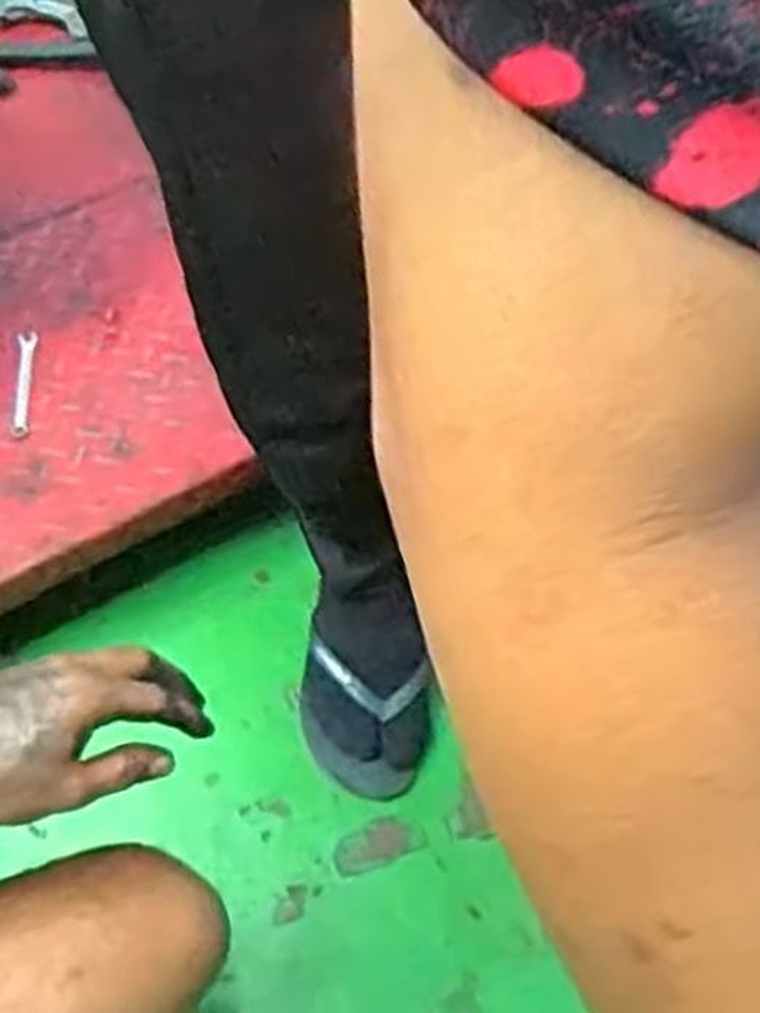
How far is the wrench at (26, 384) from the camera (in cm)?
102.1
